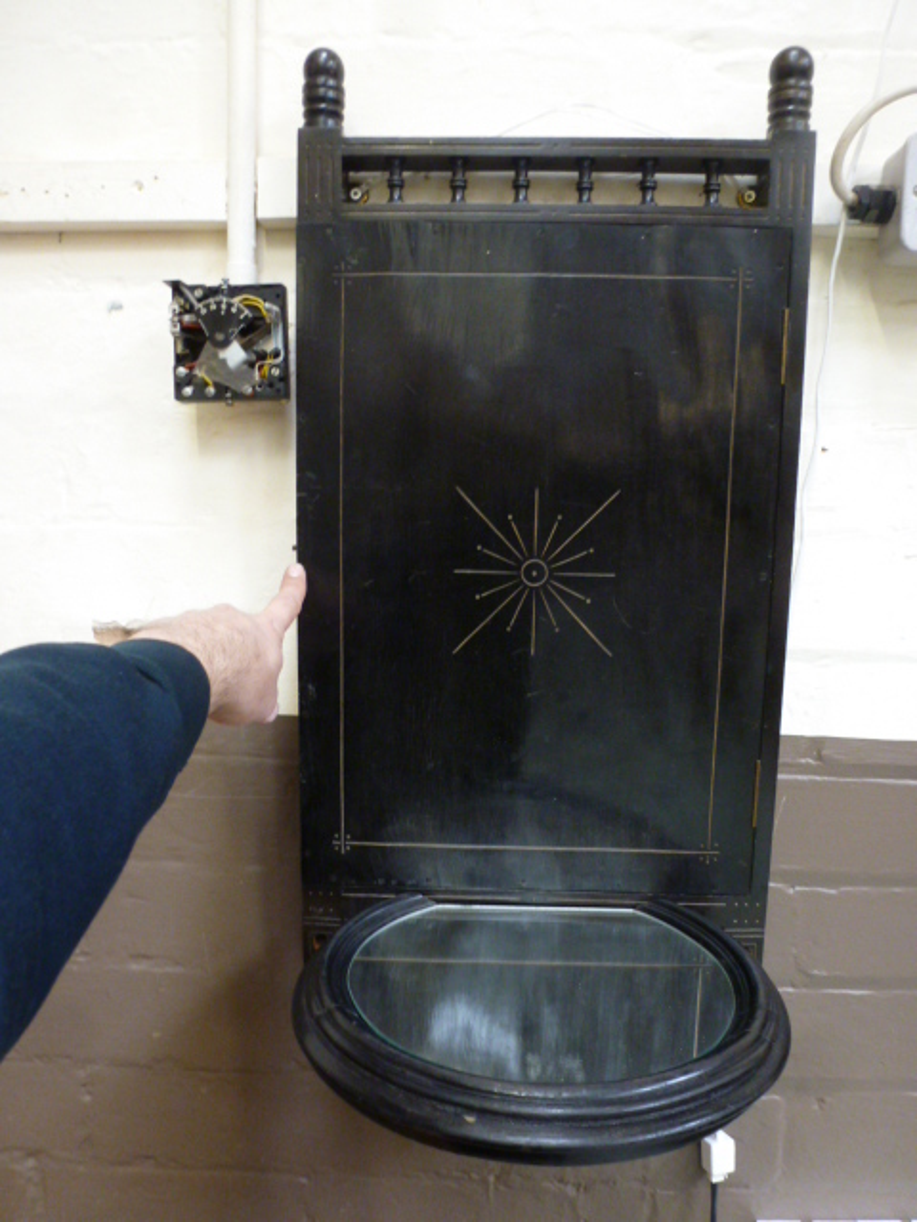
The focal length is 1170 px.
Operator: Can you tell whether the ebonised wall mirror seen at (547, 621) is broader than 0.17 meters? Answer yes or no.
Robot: yes
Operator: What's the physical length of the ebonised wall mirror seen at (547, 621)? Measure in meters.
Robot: 0.738 meters
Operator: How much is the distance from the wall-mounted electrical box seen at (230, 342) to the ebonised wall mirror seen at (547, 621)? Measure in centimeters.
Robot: 31.0 centimeters
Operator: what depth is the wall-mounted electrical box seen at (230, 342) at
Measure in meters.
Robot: 0.855 meters
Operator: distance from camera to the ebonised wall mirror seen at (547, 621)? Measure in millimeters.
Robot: 863 millimeters
